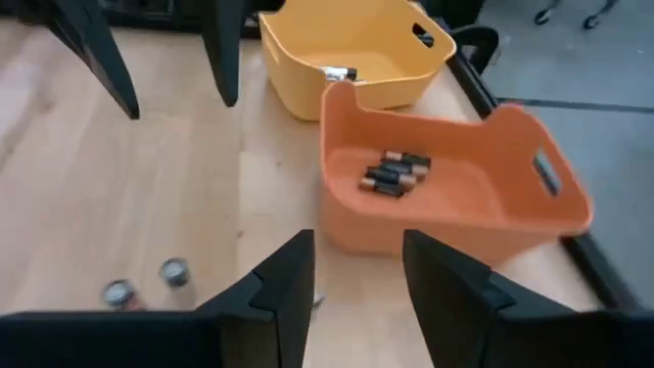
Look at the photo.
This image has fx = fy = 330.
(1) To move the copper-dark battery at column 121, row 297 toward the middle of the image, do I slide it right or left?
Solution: Right.
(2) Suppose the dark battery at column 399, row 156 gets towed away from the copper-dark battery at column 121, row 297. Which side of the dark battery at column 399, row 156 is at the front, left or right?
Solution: Right.
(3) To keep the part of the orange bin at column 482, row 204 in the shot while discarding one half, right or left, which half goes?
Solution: Left.
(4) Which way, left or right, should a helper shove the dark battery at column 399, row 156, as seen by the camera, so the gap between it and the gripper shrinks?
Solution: Left.
